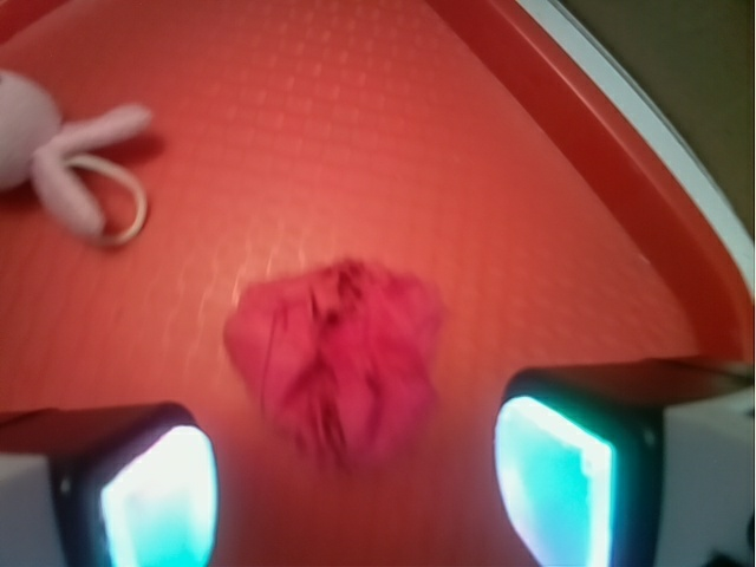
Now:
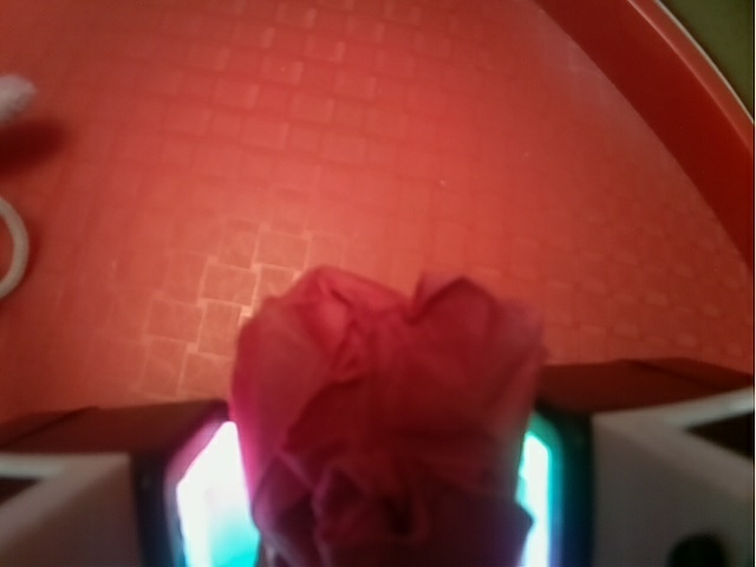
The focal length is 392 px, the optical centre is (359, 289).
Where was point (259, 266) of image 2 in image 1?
[282, 224]
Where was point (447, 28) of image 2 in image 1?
[408, 74]
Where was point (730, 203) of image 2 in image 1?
[610, 190]
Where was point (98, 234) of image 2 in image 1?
[187, 203]
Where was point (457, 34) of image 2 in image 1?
[415, 78]
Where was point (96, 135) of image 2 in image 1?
[184, 144]
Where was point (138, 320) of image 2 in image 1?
[211, 253]
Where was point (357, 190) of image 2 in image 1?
[343, 180]
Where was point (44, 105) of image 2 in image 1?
[149, 123]
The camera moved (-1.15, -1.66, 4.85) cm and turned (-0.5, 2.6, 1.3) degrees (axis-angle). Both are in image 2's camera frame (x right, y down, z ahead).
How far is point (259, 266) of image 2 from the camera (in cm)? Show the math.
Same point in image 1: (282, 224)
Lens distortion: small
With the camera's turn undone = (282, 224) rotated by (0.5, -2.6, -1.3) degrees = (262, 222)
Shift in y = 222 - 266 = -44 px
Pixels from centre = 222 - 289 = -67 px
Depth = (focal length · move down - pixels from centre · move ahead) / shift = (392 · (-1.66) - (-67) · 4.85) / (-44) = (-650.72 - (-324.95)) / (-44) = -325.77 / (-44) = 7.4 cm
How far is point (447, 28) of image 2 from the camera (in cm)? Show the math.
Same point in image 1: (408, 74)
Lens distortion: too large to triangulate
Estimated depth ≈ 9.2 cm
